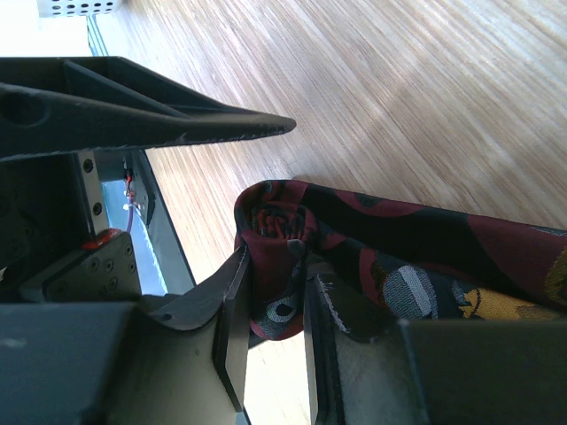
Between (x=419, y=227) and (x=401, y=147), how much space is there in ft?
0.089

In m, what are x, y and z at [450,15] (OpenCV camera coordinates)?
(0.045, -0.054, 0.094)

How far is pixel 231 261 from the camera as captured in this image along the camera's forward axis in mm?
120

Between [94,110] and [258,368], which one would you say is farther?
[258,368]

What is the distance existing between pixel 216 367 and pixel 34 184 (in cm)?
10.4

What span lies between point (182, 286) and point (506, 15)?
374 mm

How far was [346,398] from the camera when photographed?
6.5 cm

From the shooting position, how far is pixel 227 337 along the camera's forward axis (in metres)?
0.074

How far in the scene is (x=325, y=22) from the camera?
134 millimetres

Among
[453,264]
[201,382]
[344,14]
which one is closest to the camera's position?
[201,382]

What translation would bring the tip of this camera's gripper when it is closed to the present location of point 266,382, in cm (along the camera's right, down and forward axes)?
(-1.1, 10.6, 10.3)

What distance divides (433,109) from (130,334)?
3.98 inches

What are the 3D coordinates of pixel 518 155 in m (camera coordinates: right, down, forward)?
(0.059, -0.014, 0.087)

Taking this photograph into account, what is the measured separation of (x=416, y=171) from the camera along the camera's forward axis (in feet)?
0.370

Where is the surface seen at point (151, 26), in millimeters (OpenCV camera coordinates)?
(-123, -171, 315)

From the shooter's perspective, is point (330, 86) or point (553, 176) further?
point (330, 86)

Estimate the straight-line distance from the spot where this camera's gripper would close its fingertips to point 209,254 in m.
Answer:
0.167

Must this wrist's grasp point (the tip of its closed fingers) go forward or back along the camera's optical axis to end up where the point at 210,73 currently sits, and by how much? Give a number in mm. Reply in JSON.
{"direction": "forward", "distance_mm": 79}

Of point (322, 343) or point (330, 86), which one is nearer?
point (322, 343)

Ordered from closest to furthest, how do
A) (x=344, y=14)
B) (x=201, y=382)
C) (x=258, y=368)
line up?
(x=201, y=382) < (x=344, y=14) < (x=258, y=368)

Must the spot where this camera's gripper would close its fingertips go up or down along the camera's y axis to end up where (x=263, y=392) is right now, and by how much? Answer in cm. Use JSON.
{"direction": "down", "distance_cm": 11.8}

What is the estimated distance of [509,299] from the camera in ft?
0.287

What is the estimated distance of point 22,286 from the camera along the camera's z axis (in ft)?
0.383

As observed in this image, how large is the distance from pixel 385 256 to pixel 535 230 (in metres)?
0.044

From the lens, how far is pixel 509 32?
0.273 feet

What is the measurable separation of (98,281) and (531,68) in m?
0.163

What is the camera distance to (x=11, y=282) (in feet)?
0.375
